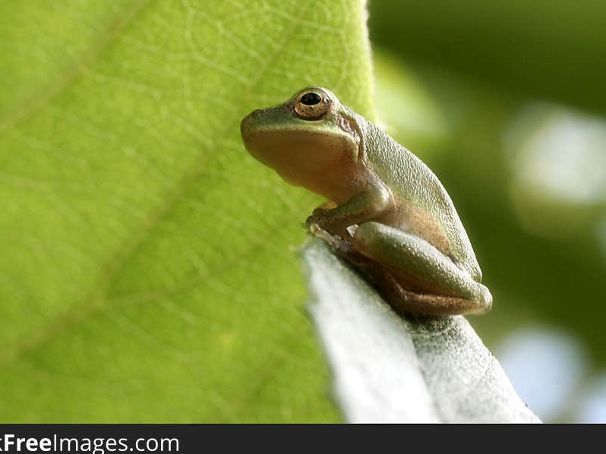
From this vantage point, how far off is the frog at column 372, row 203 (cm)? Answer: ~13.2 cm
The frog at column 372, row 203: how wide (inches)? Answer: ~0.5 in
